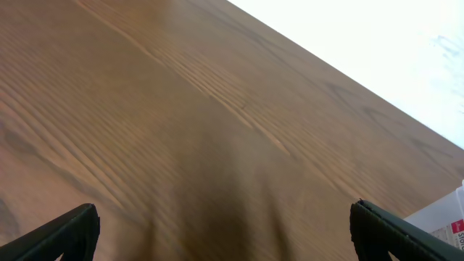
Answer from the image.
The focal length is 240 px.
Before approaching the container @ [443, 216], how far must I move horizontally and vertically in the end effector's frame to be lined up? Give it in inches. Move the gripper 8.5 in to the right and 4.4 in down.
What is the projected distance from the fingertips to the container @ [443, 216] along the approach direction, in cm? 10.7 cm from the fingertips.
